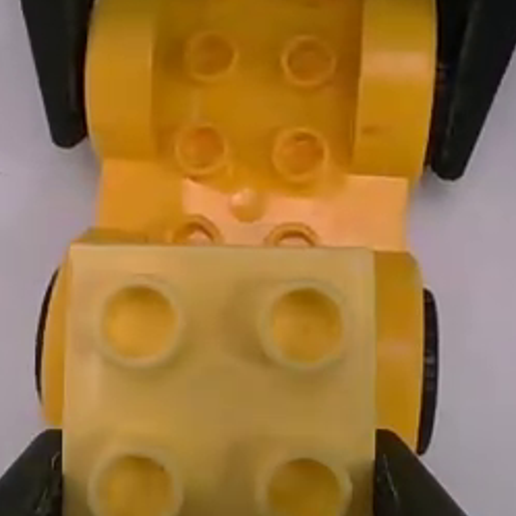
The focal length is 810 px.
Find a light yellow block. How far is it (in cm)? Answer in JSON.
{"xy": [220, 363], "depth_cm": 8.4}
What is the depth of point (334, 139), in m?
0.132
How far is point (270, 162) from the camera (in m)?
0.133
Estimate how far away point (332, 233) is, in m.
0.129
